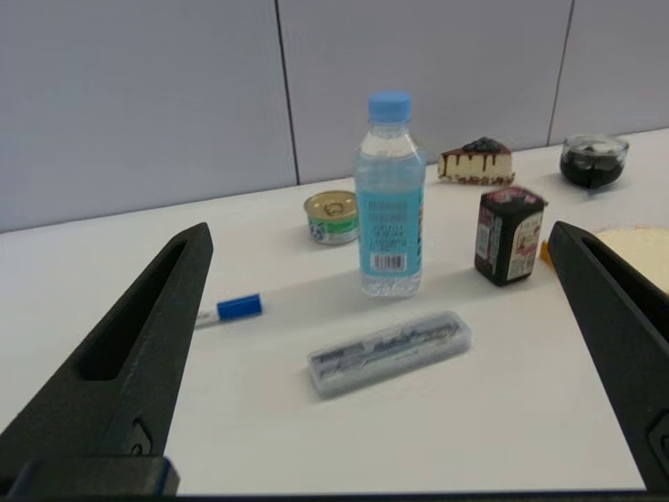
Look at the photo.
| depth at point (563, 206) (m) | 0.534 |
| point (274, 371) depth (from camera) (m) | 0.343 |
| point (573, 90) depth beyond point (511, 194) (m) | 0.280 |
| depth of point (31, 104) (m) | 0.512 |
